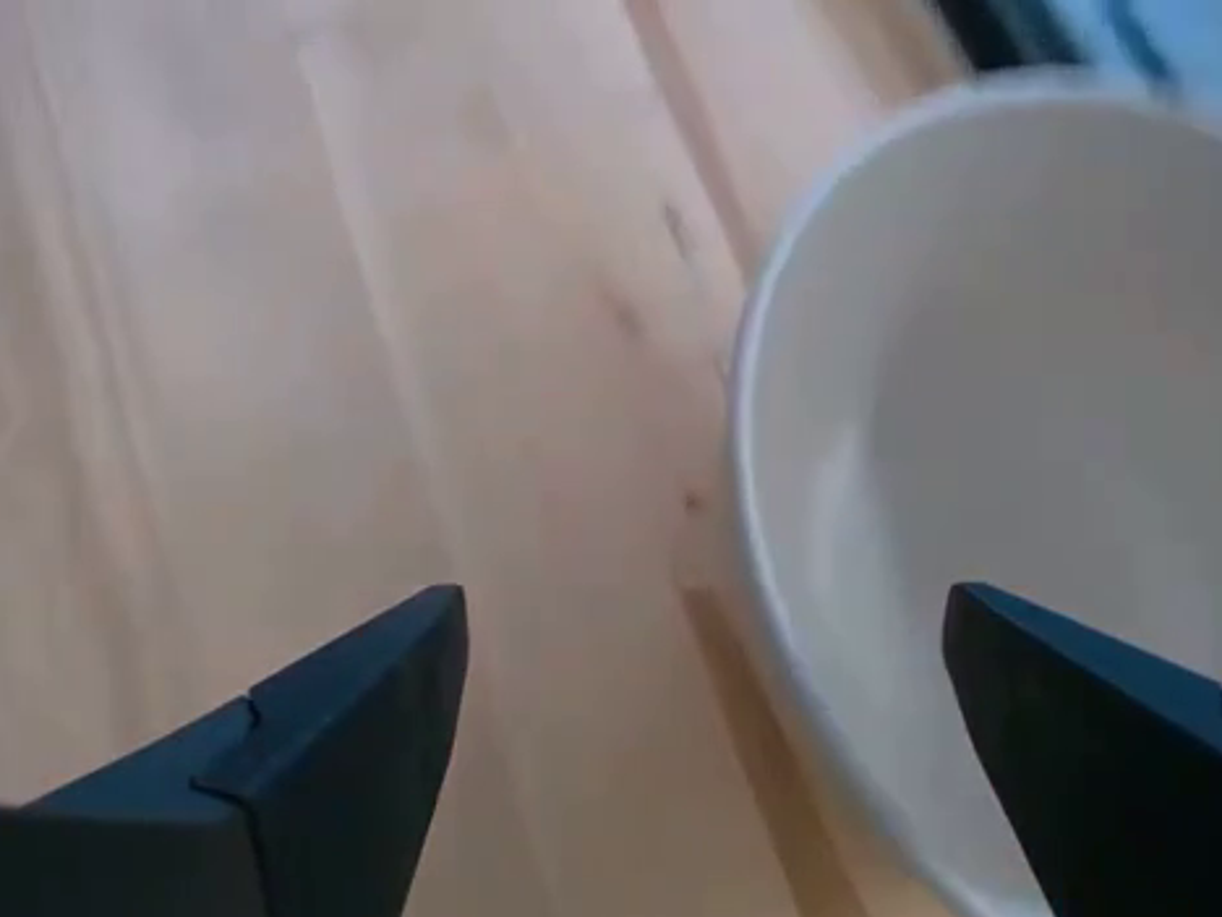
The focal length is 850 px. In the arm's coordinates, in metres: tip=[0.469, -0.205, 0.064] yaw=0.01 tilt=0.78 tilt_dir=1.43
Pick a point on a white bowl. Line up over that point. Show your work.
White bowl: pixel (1071, 497)
Where the gripper would land: (644, 694)
Offset right in the picture ≈ 0.078 m
Offset up in the picture ≈ 0.034 m
Picture right, in the arm's axes = (cos(yaw), sin(yaw)) = (cos(0.01), sin(0.01)) = (1.000, 0.010)
Picture up, in the arm's axes = (-sin(yaw), cos(yaw)) = (-0.010, 1.000)
Move = offset right × picture right + offset up × picture up = 0.078 × (1.000, 0.010) + 0.034 × (-0.010, 1.000) = (0.078, 0.035) m
Target = tip + move = (0.469, -0.205) + (0.078, 0.035) = (0.547, -0.170) m
Distance to move = √(0.078² + 0.035²) = 0.085 m
Already lined up (within 0.02 m)? 0.085 ≥ 0.02, so no
